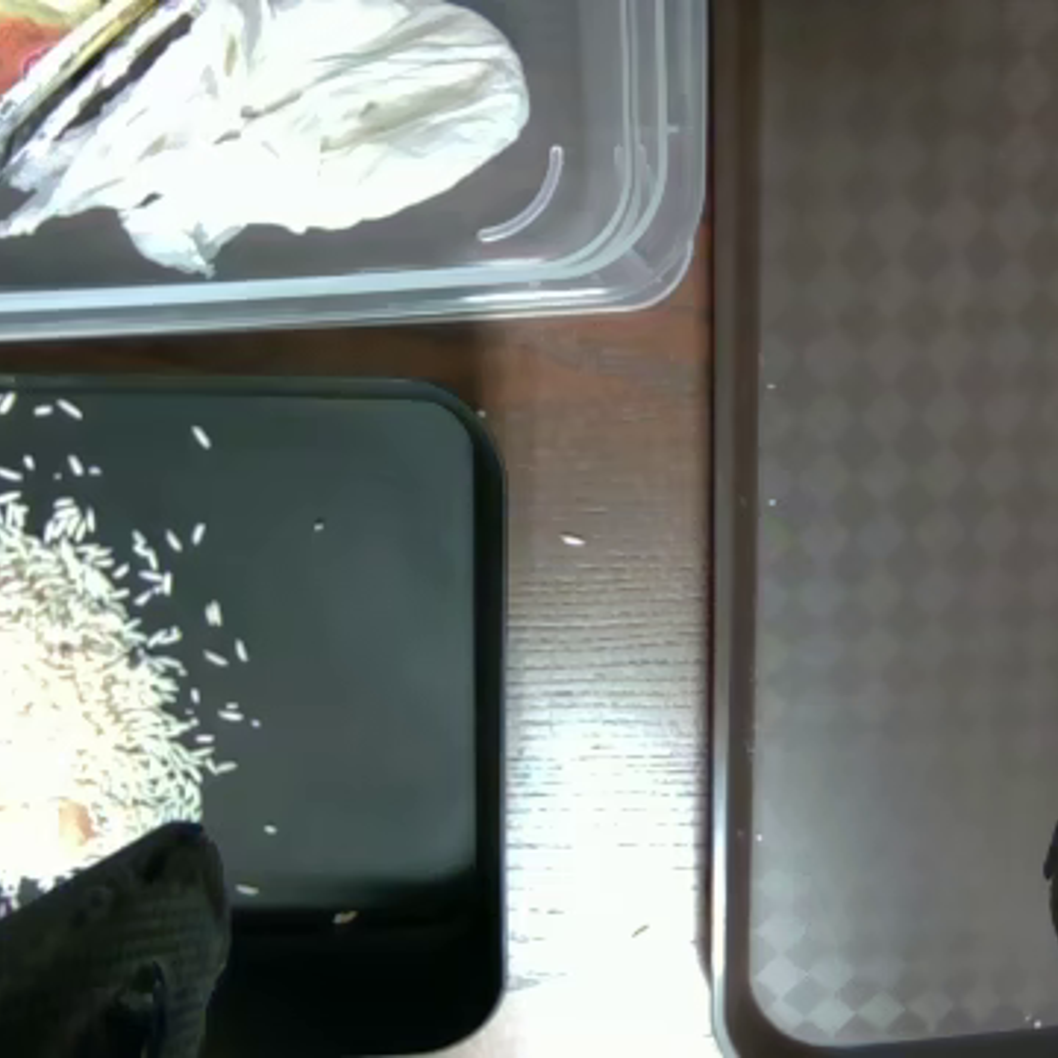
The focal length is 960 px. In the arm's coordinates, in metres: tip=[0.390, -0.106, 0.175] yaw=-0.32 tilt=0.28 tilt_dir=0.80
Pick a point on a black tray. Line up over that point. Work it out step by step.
Black tray: at (345, 486)
Spot straight below the gripper: (548, 518)
Error right in the image ≈ -0.056 m
Error up in the image ≈ 0.010 m
Image right, in the arm's axes = (cos(yaw), sin(yaw)) = (cos(-0.32), sin(-0.32)) = (0.949, -0.315)
Image up, in the arm's axes = (-sin(yaw), cos(yaw)) = (0.315, 0.949)
Move = error right × image right + error up × image up = -0.056 × (0.949, -0.315) + 0.010 × (0.315, 0.949) = (-0.050, 0.027) m
Target = tip + move = (0.390, -0.106) + (-0.050, 0.027) = (0.340, -0.079) m
Distance to move = √((-0.050)² + 0.027²) = 0.057 m
Already lined up (within 0.02 m)? 0.057 ≥ 0.02, so no
